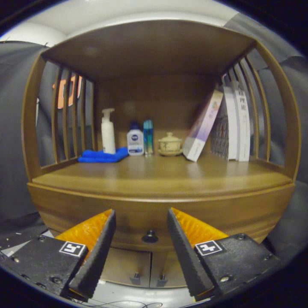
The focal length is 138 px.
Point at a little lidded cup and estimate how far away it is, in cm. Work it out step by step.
Location: (170, 144)
Endpoints: (158, 144), (182, 144)
Span in pixels = 182 - 158 = 24 px
True span ≈ 7.8 cm
Depth = focal length × true span / span in pixels = 138 × 7.8 / 24 = 44.8 cm
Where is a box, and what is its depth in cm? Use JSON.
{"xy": [203, 126], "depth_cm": 33.7}
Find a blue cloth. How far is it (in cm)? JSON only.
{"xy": [102, 155], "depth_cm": 40.8}
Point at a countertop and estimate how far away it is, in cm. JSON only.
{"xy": [158, 175], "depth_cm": 25.7}
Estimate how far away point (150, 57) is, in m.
0.317
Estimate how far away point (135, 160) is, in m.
0.408
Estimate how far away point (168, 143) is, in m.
0.433
